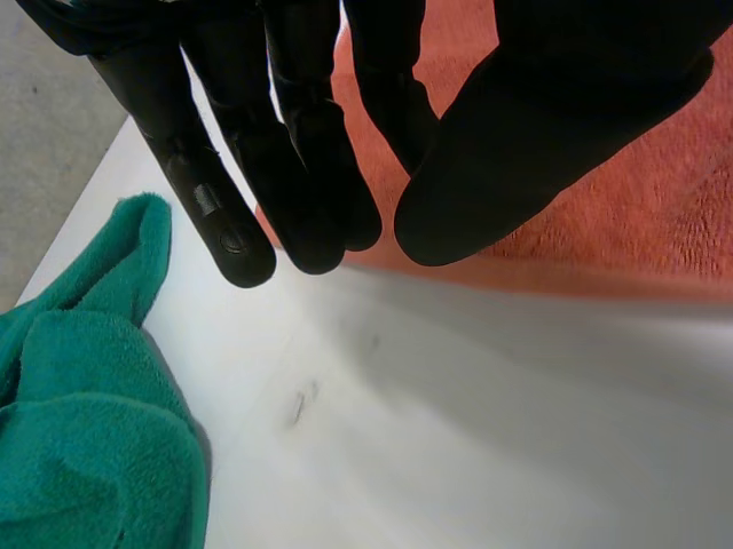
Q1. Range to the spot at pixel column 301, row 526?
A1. Looks like 7.6 in.

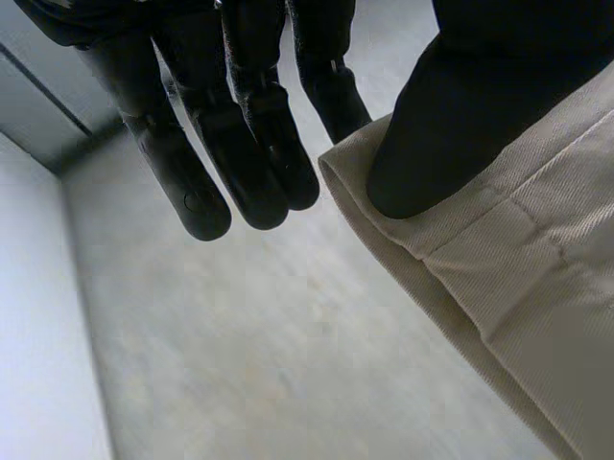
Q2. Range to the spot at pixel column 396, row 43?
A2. Looks like 40.0 in.

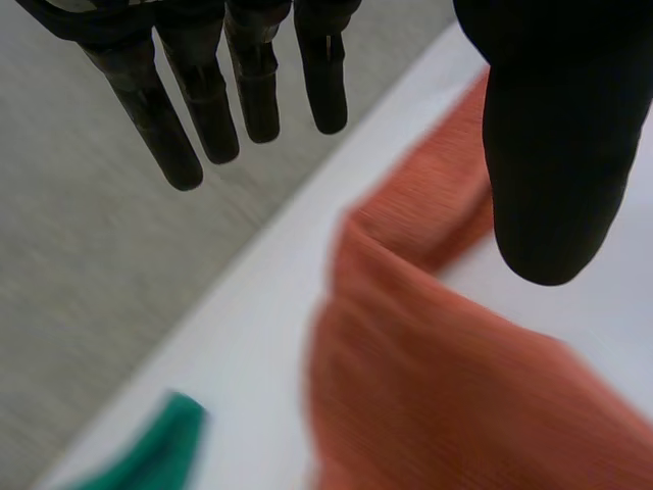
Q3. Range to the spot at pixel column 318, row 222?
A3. Looks like 22.7 in.

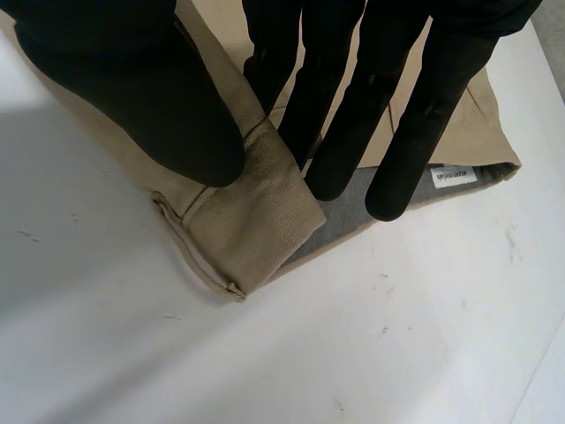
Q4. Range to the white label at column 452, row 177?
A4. Looks like 12.0 in.

